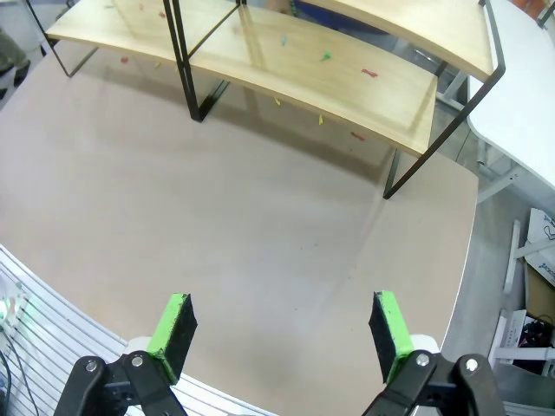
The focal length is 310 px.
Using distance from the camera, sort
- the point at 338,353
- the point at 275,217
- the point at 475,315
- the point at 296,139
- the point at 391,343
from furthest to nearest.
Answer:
1. the point at 475,315
2. the point at 296,139
3. the point at 275,217
4. the point at 338,353
5. the point at 391,343

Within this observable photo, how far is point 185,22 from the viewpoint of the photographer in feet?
1.46

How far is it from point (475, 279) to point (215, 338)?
116.3 centimetres

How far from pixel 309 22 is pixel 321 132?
0.20 meters

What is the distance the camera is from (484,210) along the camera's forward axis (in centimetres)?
122.1

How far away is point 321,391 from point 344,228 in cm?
26.9

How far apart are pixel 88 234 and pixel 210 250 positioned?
0.24 m

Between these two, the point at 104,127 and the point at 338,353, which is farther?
the point at 104,127

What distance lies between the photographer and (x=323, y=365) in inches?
17.61

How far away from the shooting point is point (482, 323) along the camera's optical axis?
1083 mm

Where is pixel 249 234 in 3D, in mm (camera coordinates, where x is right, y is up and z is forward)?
(-45, -33, 506)

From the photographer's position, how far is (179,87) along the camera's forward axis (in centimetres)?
59.2

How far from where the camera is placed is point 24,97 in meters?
0.59

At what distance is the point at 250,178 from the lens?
1.751 feet

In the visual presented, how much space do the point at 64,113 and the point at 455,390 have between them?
78.8 centimetres

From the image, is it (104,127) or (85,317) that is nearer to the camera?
(85,317)

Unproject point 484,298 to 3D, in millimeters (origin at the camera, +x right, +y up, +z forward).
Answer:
(890, -364, 1111)

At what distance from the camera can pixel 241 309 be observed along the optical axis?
47.1 cm

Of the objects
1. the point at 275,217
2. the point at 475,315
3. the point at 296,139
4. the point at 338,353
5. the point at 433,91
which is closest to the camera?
the point at 433,91

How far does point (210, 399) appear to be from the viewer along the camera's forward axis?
1.403 ft

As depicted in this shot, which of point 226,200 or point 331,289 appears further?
point 226,200

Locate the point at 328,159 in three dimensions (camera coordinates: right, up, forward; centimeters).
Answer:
(9.0, 9.6, 54.7)

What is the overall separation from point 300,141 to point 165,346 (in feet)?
1.64
